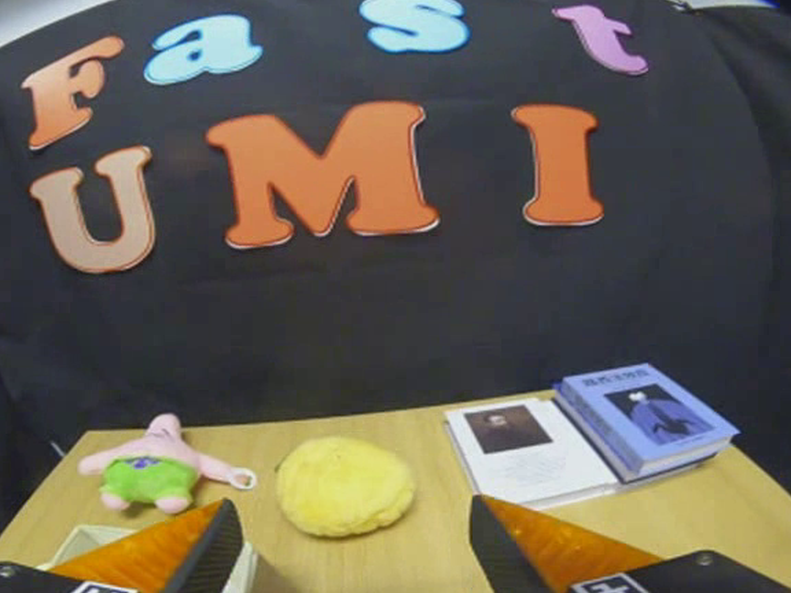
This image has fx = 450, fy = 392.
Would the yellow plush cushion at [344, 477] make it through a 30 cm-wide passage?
Yes
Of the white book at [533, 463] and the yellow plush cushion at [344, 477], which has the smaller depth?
yellow plush cushion
